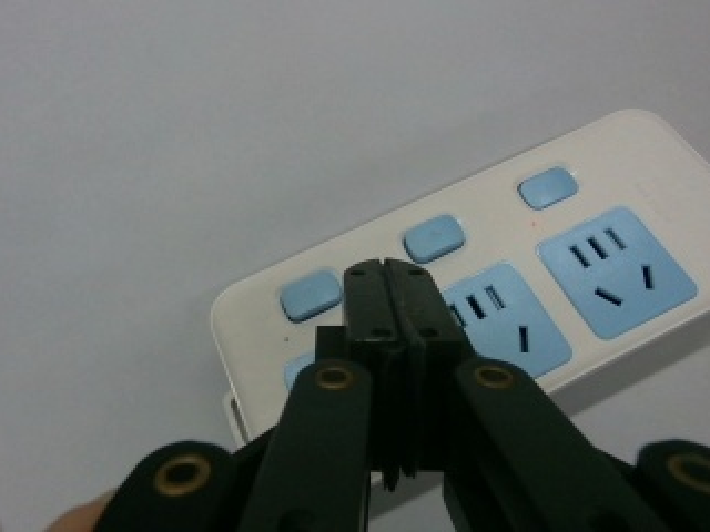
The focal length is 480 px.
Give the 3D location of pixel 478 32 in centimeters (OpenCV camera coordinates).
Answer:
(5.9, -11.3, 23.2)

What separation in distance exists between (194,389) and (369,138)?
0.405 feet

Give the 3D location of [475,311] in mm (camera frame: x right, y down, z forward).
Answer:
(36, 13, 144)

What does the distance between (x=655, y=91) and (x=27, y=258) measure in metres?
0.275

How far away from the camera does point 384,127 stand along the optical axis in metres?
0.210

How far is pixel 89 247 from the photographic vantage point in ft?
0.636

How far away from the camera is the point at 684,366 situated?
0.161 metres

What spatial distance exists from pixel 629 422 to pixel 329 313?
102mm

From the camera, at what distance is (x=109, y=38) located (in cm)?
24.8

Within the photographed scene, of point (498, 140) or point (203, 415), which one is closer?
point (203, 415)

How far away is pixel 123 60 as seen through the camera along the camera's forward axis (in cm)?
23.9

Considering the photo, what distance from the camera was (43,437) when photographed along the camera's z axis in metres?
0.163

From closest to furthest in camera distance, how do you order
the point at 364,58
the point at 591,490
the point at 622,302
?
the point at 591,490
the point at 622,302
the point at 364,58

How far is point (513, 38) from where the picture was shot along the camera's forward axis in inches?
9.01

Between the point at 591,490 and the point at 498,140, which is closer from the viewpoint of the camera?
the point at 591,490

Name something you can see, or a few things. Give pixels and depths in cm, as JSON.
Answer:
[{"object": "strip", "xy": [637, 187], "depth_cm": 15.8}, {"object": "blue switch", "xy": [311, 295], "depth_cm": 14.6}]

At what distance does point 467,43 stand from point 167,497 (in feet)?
0.764

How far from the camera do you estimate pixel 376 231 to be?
156mm
